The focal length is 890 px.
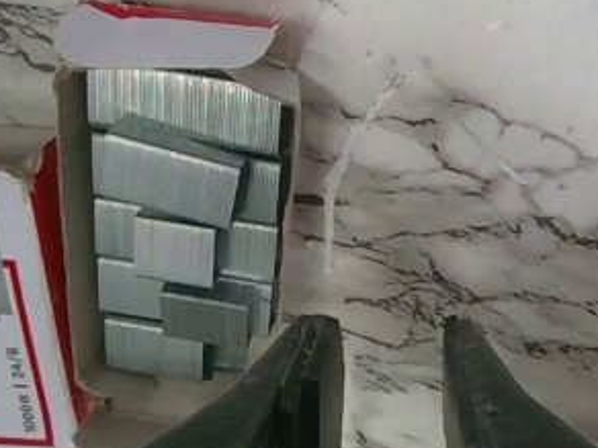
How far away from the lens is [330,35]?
0.15 m

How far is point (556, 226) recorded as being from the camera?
0.528 feet

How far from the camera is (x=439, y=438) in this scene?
0.620 feet

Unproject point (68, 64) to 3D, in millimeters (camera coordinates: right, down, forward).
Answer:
(-36, -26, 148)

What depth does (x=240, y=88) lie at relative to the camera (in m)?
0.15

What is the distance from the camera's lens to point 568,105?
5.91 inches

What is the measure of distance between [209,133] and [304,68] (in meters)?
0.02

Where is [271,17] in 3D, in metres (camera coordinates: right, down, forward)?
(-0.004, -0.035, 0.154)

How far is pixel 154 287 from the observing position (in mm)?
175

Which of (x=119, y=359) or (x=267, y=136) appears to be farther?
(x=119, y=359)

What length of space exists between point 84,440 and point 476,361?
100 mm

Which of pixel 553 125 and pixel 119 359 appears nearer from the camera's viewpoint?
pixel 553 125

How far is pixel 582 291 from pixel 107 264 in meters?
0.09

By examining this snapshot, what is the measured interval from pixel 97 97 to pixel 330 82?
0.131 feet

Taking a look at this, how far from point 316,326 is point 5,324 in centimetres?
6.9

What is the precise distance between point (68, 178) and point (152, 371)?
0.148 ft

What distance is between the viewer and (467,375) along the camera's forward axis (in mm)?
109

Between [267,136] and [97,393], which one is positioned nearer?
[267,136]

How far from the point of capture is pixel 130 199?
167 mm

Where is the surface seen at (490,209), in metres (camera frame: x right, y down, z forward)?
(0.036, -0.003, 0.162)

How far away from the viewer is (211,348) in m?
0.18
